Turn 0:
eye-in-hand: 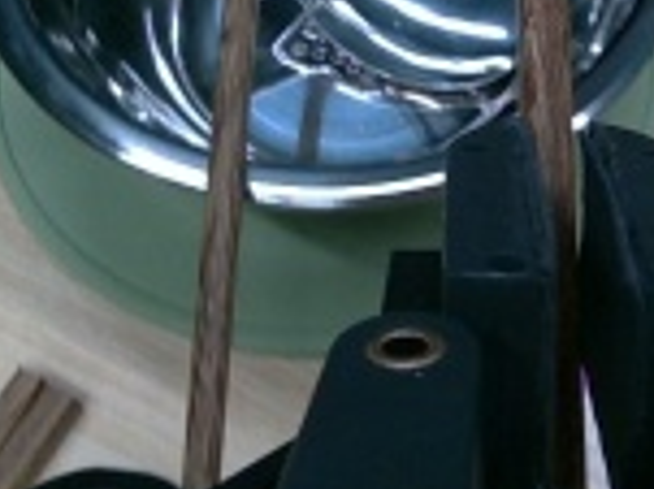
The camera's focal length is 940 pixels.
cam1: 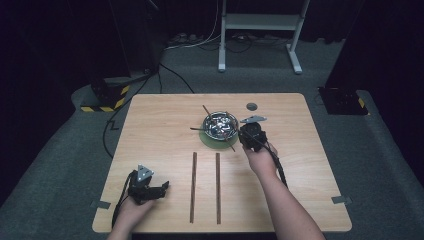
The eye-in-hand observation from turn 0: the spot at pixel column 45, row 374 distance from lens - 20.0 cm
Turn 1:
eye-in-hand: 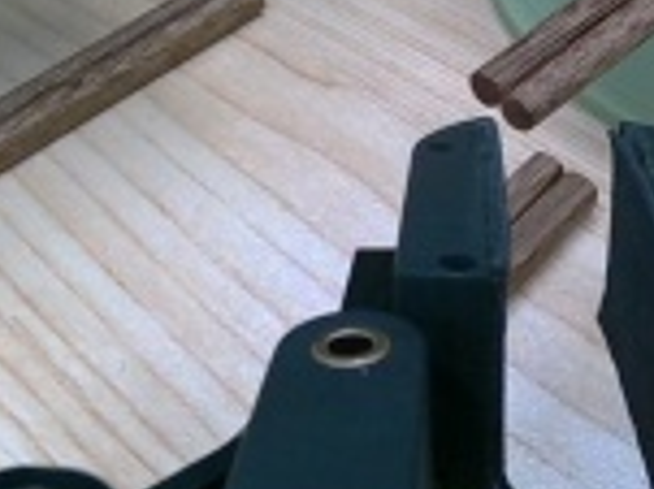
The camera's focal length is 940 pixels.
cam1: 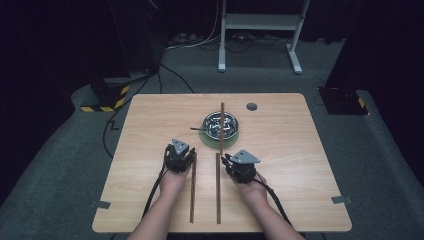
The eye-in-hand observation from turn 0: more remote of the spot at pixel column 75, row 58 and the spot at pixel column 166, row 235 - the spot at pixel column 166, row 235
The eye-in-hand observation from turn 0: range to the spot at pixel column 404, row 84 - 20.6 cm
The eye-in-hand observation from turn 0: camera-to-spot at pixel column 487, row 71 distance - 20.4 cm
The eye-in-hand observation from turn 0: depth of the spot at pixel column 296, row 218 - 20.4 cm
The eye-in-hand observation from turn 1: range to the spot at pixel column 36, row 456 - 14.3 cm
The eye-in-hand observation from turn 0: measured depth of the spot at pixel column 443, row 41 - 20.8 cm
